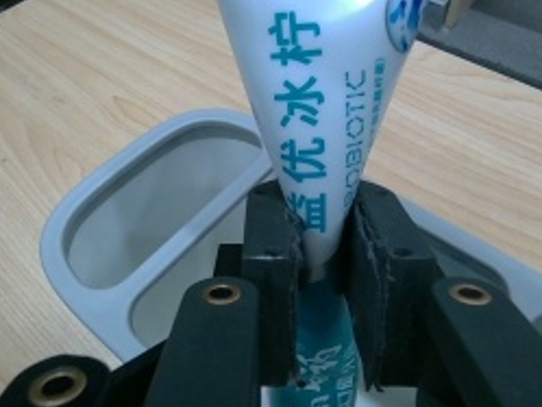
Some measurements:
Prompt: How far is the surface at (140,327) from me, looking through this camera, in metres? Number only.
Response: 0.119

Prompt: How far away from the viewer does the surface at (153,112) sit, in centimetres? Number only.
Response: 31.7

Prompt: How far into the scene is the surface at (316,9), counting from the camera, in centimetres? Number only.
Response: 6.6

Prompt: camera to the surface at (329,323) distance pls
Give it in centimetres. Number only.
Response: 9.6

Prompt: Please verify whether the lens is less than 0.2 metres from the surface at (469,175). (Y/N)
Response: N.

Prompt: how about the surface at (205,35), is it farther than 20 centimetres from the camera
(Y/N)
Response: Y.

